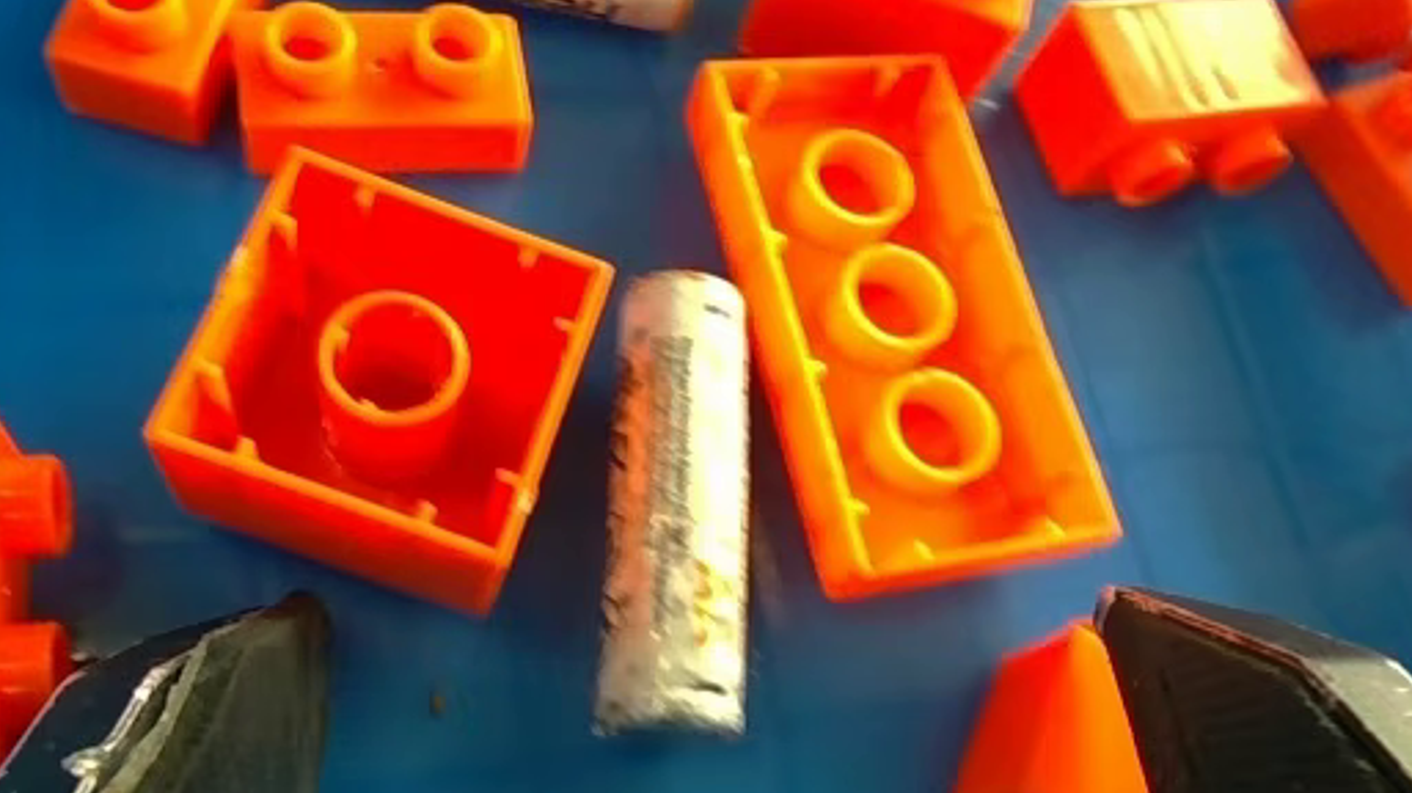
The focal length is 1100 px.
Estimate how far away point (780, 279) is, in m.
0.115
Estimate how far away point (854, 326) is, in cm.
11.5
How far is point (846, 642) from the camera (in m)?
0.117
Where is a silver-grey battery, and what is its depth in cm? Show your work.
Location: (675, 521)
Edge pixels: (669, 732), (679, 269)
Span in the image = sqrt((679 - 669)^2 + (732 - 269)^2) = 463 px
True span ≈ 4.7 cm
Depth = focal length * true span / span in the image = 1100 * 4.7 / 463 = 11.2 cm
